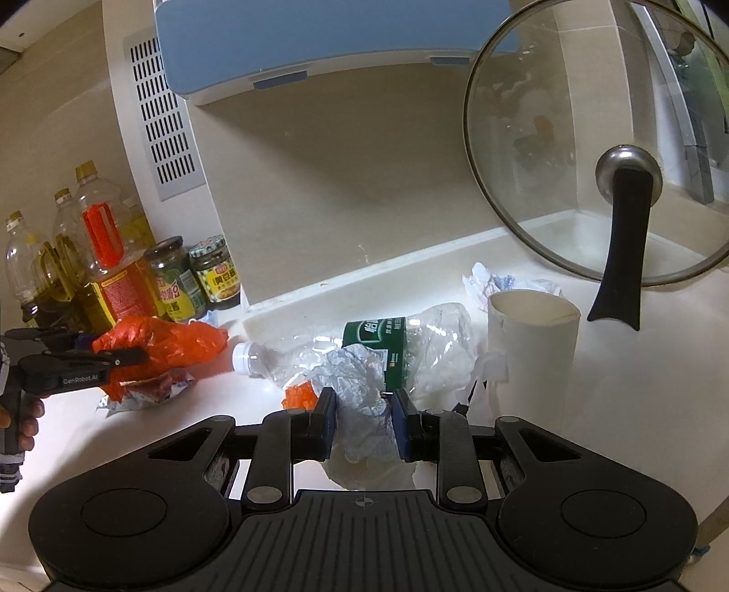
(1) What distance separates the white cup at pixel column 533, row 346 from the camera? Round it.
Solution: 6 inches
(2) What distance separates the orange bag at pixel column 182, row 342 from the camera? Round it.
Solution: 13 inches
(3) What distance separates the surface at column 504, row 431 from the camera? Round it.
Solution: 3 inches
